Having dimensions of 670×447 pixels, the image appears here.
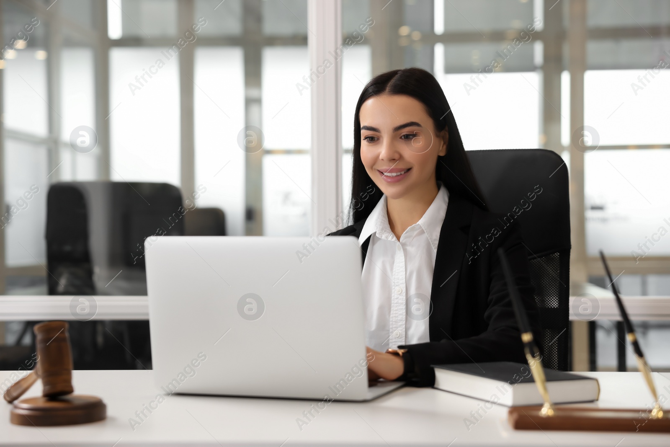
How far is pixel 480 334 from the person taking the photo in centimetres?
129

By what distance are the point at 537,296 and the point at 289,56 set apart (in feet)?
5.01

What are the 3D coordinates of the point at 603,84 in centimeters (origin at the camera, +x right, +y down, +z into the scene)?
(111, -57, 244)

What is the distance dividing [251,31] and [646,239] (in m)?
1.89

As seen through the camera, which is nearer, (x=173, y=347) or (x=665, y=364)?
(x=173, y=347)

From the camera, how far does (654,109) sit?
2.42m

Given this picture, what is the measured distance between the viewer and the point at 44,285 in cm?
267

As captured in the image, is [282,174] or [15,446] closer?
[15,446]

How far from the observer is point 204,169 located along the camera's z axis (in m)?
2.60

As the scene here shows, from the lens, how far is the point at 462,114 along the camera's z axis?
2.47m

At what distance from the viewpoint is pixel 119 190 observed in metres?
2.65

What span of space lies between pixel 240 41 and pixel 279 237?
6.20 ft

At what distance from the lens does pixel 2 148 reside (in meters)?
2.70

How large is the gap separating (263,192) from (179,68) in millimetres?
662

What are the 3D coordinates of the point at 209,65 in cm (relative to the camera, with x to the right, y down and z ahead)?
(-55, -69, 260)

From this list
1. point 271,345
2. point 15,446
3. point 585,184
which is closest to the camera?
point 15,446

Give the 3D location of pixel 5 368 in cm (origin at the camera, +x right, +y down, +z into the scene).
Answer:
(-155, 68, 277)

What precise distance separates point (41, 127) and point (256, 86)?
1.00 meters

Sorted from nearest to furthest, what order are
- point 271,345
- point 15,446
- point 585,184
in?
point 15,446 < point 271,345 < point 585,184

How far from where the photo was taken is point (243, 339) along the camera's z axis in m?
0.94

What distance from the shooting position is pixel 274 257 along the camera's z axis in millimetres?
914

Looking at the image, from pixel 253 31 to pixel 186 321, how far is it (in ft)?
6.28
